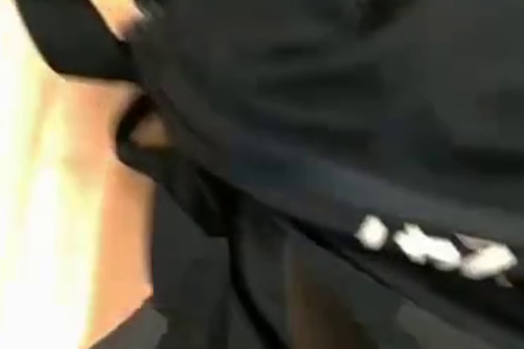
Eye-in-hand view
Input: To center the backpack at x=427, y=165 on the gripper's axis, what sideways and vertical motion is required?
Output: Right: 3.6 inches, down: 1.0 inches.
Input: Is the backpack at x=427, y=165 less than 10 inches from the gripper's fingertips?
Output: Yep.
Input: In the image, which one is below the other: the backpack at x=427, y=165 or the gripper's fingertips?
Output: The gripper's fingertips.
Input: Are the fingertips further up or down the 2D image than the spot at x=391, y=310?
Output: Up.
